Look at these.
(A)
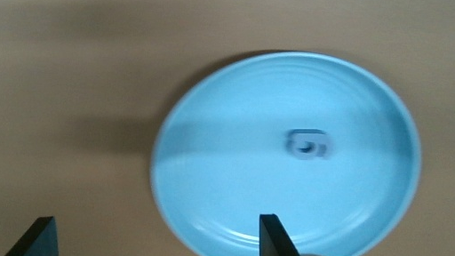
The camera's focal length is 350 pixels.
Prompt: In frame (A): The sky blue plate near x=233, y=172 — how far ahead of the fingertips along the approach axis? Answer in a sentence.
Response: The sky blue plate near x=233, y=172 lies ahead of the gripper tips, along the gripper axis, by 11.8 cm.

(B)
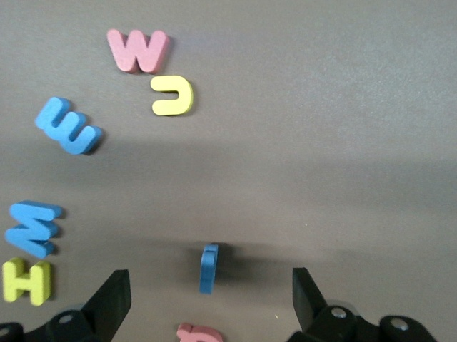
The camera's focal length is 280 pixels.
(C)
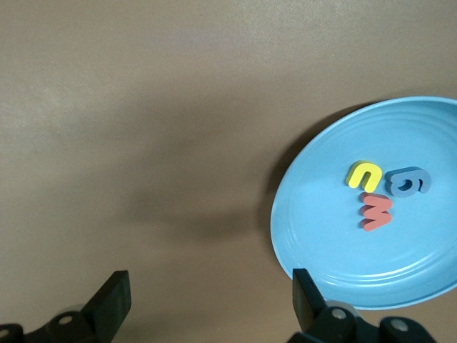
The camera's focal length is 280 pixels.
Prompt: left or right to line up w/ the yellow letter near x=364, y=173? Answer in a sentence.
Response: Compared with the jaws, the yellow letter near x=364, y=173 is off to the right.

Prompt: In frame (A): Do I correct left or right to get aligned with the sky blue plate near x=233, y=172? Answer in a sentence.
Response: Horizontally, the sky blue plate near x=233, y=172 is offset from the gripper to the right.

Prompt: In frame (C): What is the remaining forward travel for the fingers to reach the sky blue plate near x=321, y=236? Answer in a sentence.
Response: Depth-wise, along the approach, the sky blue plate near x=321, y=236 lies in front of the fingers by 8.9 cm.

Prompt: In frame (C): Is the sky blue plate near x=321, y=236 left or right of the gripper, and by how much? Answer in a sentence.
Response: In the left-right direction, the sky blue plate near x=321, y=236 is displaced from the claw by 9.6 cm to the right.

